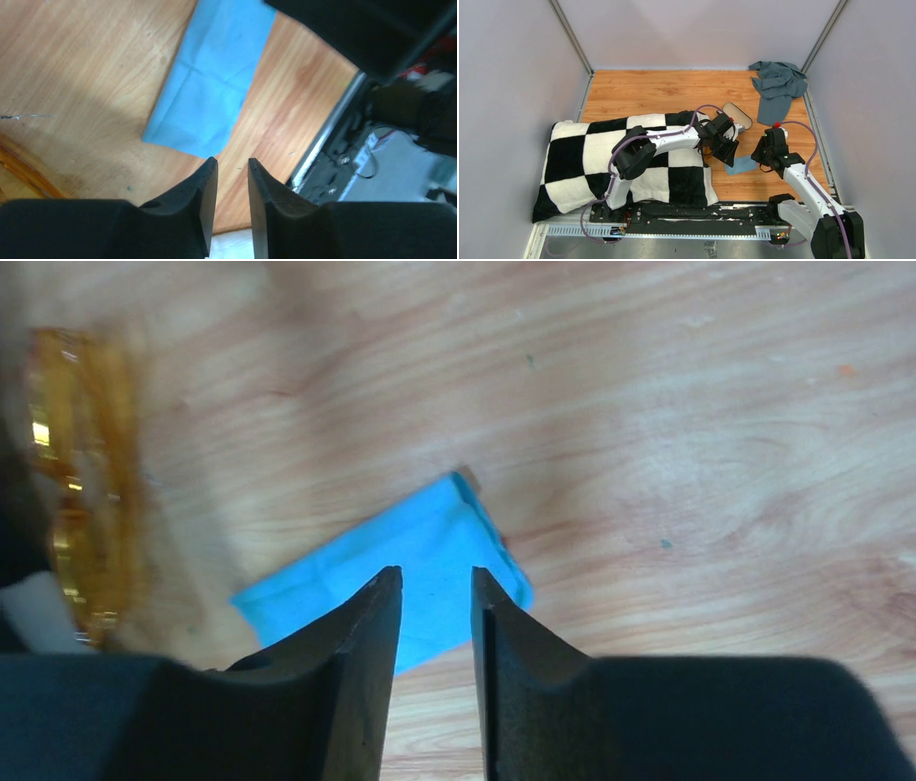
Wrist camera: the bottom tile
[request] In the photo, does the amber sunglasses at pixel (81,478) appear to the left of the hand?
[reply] Yes.
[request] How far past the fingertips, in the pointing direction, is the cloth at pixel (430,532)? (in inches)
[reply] 1.5
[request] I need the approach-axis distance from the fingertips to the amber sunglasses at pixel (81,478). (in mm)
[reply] 78
